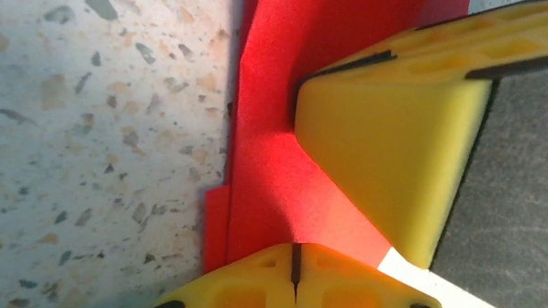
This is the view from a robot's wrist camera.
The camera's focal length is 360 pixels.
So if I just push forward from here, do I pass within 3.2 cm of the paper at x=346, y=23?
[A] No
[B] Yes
A
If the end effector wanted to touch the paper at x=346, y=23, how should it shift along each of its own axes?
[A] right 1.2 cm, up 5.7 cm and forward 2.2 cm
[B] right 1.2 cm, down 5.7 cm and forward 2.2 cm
A
